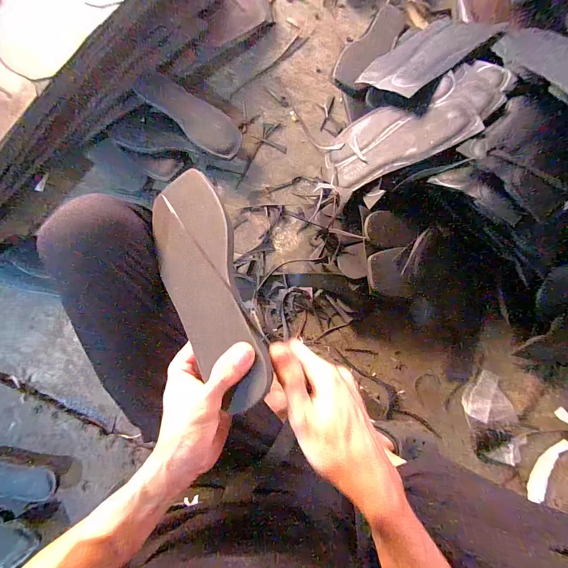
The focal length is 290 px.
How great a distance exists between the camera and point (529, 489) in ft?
2.062

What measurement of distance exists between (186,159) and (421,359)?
693mm

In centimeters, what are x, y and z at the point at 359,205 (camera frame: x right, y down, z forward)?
(14.6, -15.3, 56.4)

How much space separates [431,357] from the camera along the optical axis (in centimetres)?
63.8

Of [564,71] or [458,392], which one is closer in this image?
[564,71]

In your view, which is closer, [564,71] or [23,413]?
[564,71]

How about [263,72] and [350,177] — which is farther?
[263,72]

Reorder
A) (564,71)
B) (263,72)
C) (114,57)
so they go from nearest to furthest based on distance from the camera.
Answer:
(564,71), (114,57), (263,72)

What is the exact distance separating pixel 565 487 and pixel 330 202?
79.8cm

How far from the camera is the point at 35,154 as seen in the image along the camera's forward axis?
1.966ft

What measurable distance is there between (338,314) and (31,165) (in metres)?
0.716

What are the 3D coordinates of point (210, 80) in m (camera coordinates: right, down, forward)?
(-0.166, -0.461, 0.661)

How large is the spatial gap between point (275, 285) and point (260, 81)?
0.475 meters

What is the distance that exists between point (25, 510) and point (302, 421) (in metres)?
0.721

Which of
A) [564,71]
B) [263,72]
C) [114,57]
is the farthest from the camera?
[263,72]

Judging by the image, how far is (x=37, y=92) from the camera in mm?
546

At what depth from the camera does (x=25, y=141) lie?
57.7 centimetres

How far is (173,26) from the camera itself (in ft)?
2.041

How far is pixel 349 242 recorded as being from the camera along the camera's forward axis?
0.579 m

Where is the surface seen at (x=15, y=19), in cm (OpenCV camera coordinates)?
(-52.9, -52.1, 57.3)

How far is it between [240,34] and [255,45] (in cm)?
4.1

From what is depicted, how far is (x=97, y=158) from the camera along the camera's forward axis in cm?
66.0

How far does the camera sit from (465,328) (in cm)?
61.9
